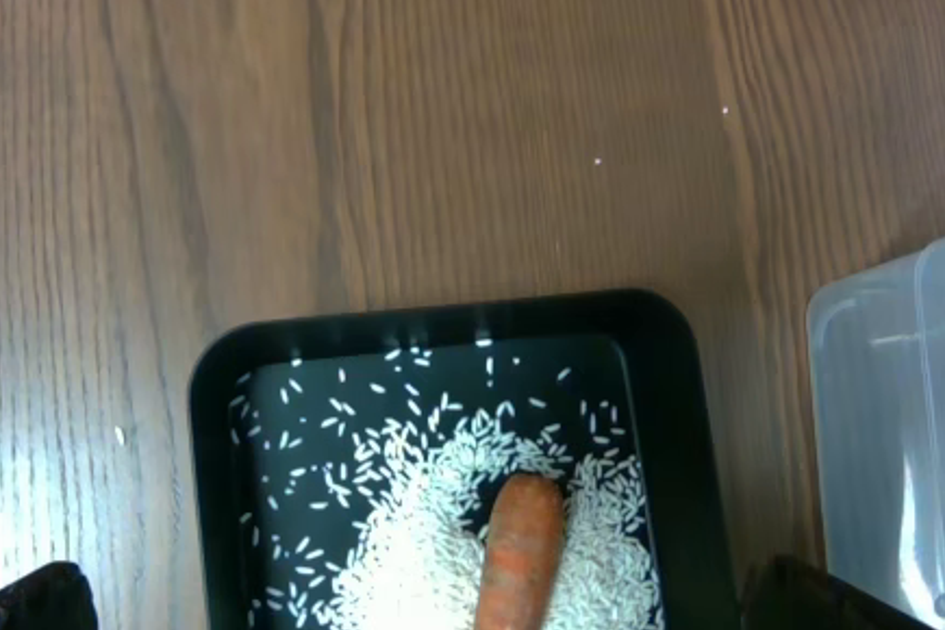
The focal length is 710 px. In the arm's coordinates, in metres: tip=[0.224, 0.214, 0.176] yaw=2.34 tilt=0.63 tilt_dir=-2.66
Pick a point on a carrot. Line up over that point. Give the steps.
Carrot: pixel (528, 509)
Where the gripper would land: (315, 502)
Offset right in the image ≈ 0.077 m
Offset up in the image ≈ -0.001 m
Image right, in the arm's axes = (cos(yaw), sin(yaw)) = (cos(2.34), sin(2.34)) = (-0.696, 0.718)
Image up, in the arm's axes = (-sin(yaw), cos(yaw)) = (-0.718, -0.696)
Move = offset right × image right + offset up × image up = 0.077 × (-0.696, 0.718) + (-0.001) × (-0.718, -0.696) = (-0.053, 0.056) m
Target = tip + move = (0.224, 0.214) + (-0.053, 0.056) = (0.171, 0.270) m
Length of the move = √((-0.053)² + 0.056²) = 0.077 m
Lined up already (within 0.02 m)? 0.077 ≥ 0.02, so no
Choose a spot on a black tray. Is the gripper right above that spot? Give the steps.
Black tray: pixel (615, 335)
Where the gripper would land: (315, 502)
Offset right in the image ≈ 0.123 m
Offset up in the image ≈ 0.070 m
Image right, in the arm's axes = (cos(yaw), sin(yaw)) = (cos(2.34), sin(2.34)) = (-0.696, 0.718)
Image up, in the arm's axes = (-sin(yaw), cos(yaw)) = (-0.718, -0.696)
Move = offset right × image right + offset up × image up = 0.123 × (-0.696, 0.718) + 0.070 × (-0.718, -0.696) = (-0.136, 0.040) m
Target = tip + move = (0.224, 0.214) + (-0.136, 0.040) = (0.088, 0.254) m
Length of the move = √((-0.136)² + 0.040²) = 0.142 m
Lined up (within 0.02 m)? 0.142 ≥ 0.02, so no
